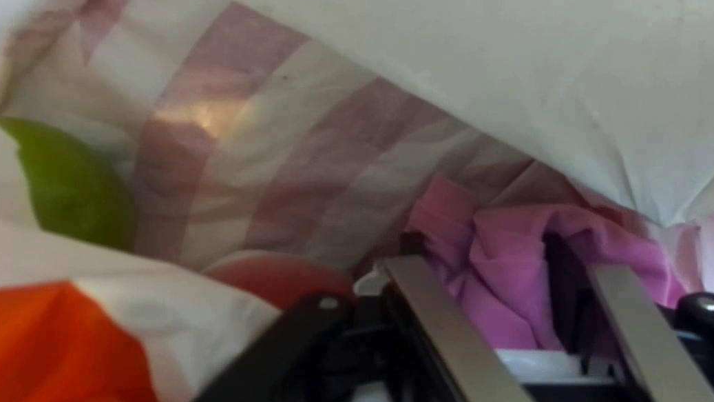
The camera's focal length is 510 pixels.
real distance the spot at <551, 35> to the spot at <96, 202> (cm): 13.3
real distance the spot at <593, 340> to the spot at <550, 93> (cm): 6.4
real distance the spot at <224, 24> to the spot at <387, 94> (cm): 5.5
the spot at <550, 93> camera range (cm): 12.6
the spot at <387, 94> z distance from camera (cm): 16.5
the spot at <224, 24> depth from viewpoint (cm): 15.9
the spot at <551, 35> z-depth (cm): 12.3
